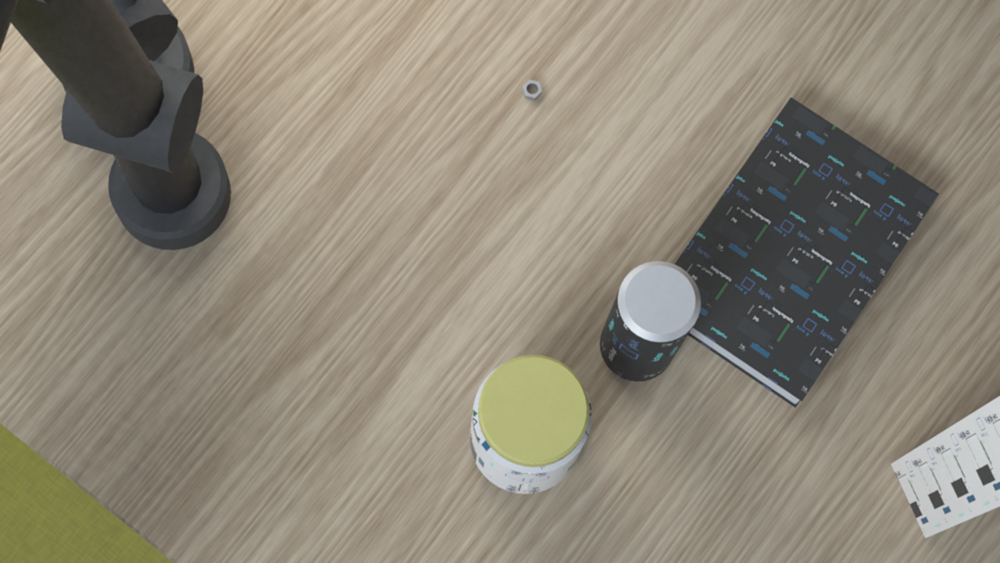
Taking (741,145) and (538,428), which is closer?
(538,428)

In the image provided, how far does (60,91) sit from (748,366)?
0.533 metres

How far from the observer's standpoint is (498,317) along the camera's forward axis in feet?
4.117

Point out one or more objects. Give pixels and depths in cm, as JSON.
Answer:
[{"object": "can", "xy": [649, 320], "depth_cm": 112.0}, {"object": "book", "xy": [798, 249], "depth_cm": 125.1}]

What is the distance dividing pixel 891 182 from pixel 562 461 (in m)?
0.333

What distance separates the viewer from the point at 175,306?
4.094 feet

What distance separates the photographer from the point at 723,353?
1.249m

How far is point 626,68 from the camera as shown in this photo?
4.289ft

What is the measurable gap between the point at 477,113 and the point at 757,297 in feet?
0.800

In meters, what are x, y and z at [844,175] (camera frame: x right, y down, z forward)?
(0.247, -0.076, 1.267)

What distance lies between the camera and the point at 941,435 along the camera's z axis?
1.117 m

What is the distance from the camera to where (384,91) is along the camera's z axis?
129.5 cm

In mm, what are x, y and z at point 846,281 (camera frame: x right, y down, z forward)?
(244, 0, 1247)

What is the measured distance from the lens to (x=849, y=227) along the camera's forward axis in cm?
125.7

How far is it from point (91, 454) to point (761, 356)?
46.8cm

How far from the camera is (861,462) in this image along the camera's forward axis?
123.8 cm

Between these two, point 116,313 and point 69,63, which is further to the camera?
point 116,313

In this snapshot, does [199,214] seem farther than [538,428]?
Yes
